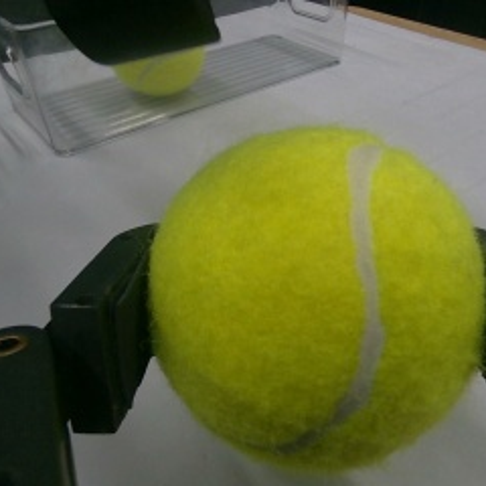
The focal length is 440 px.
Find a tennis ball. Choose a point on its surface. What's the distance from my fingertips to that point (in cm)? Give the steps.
Where the fingertips would meet: pixel (305, 268), depth ≈ 11.2 cm
Tennis ball: pixel (316, 280), depth ≈ 5.4 cm
Forward = object depth − fingertip depth = 5.4 − 11.2 = -5.8 cm
Right of the fingertips ≈ -0.3 cm
Down from the fingertips ≈ -0.2 cm
Distance = √(forward² + right² + down²) = √((-5.8)² + (-0.3)² + (-0.2)²) = 5.8 cm
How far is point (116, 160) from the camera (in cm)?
25.6
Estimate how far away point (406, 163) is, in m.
0.06
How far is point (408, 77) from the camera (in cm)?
35.5
